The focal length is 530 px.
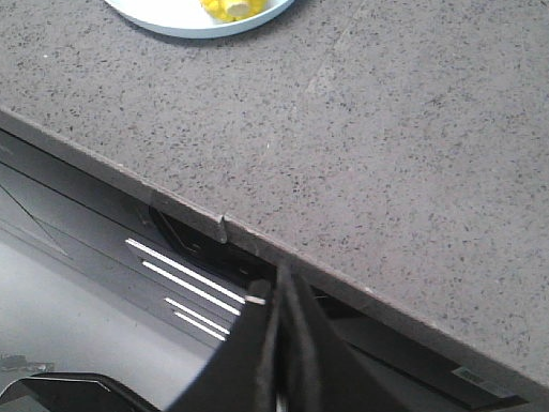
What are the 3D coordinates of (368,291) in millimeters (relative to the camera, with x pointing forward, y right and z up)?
(304, 54, -49)

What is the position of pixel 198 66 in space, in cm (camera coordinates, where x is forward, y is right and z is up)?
(37.2, -5.4, 9.9)

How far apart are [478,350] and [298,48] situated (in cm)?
23.1

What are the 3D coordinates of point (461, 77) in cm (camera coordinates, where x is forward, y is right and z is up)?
(37.1, 13.2, 9.1)

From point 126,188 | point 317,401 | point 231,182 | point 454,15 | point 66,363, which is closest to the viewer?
point 317,401

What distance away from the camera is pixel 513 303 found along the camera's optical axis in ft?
0.99

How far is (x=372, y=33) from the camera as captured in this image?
38.7 cm

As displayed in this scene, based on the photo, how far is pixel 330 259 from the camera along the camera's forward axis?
31.1 centimetres

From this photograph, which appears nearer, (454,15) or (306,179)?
(306,179)

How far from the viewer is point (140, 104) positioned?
35.7 centimetres

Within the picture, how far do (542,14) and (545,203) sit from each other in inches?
6.41

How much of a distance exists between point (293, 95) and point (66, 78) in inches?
6.27

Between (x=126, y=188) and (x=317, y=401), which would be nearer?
(x=317, y=401)

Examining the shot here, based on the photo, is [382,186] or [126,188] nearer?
[382,186]

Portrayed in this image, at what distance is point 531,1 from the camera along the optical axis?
403 mm

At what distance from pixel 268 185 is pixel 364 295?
8.8 centimetres

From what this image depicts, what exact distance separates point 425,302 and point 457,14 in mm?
227

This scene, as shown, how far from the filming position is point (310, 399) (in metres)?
0.07

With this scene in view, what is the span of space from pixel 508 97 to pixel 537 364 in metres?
0.18

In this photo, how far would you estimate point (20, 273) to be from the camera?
1220mm

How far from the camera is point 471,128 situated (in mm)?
352

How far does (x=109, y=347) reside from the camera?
3.777 ft

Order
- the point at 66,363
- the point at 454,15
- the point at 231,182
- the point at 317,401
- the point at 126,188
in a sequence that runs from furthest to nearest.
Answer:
the point at 66,363
the point at 454,15
the point at 126,188
the point at 231,182
the point at 317,401
